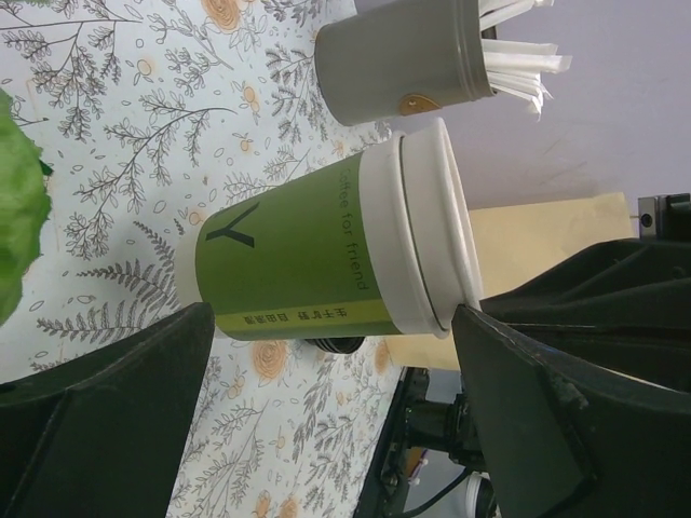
Give me the range from the camera to the spot at <295, 466>. Roughly is fine. Answer in a sentence.
=> It's about 14 inches away.
Give me the range from the camera to the spot at <390, 381>. Roughly is fine. Answer in a sentence.
=> It's about 22 inches away.
Give me the range from the camera to the spot at <323, 31>. Roughly is fine. Answer in a sentence.
=> It's about 17 inches away.
Give me the range from the camera to the spot at <612, 256>. Roughly is fine. Answer in a sentence.
=> It's about 7 inches away.
Give me the range from the camera to the spot at <110, 489>. Roughly is fine. Answer in a sentence.
=> It's about 3 inches away.
Give me the range from the camera to the spot at <633, 198>. Roughly is fine. Answer in a sentence.
=> It's about 22 inches away.
